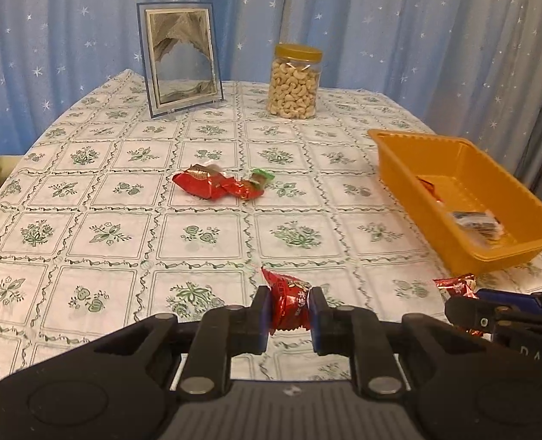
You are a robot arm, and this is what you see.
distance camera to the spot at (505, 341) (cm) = 11
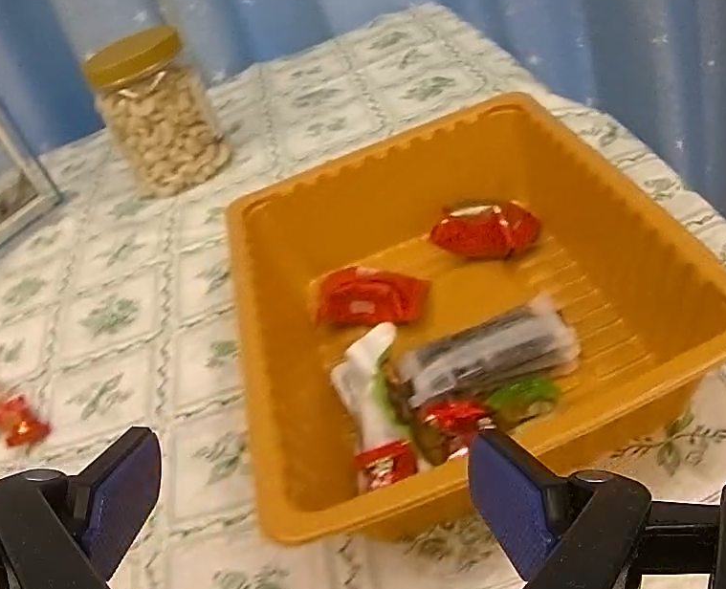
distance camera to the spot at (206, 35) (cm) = 86
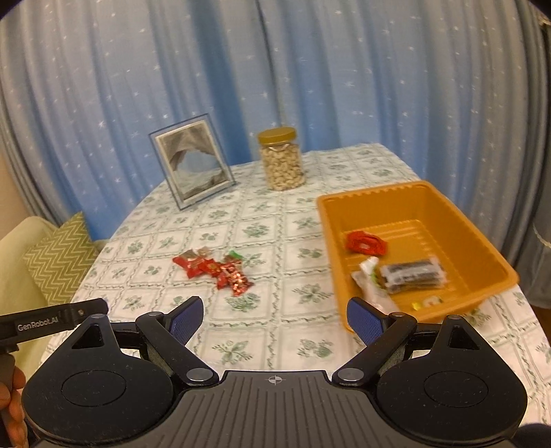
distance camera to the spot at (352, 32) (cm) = 60
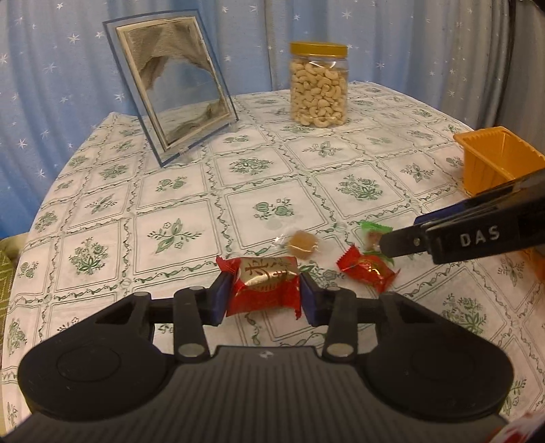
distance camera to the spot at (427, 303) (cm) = 16
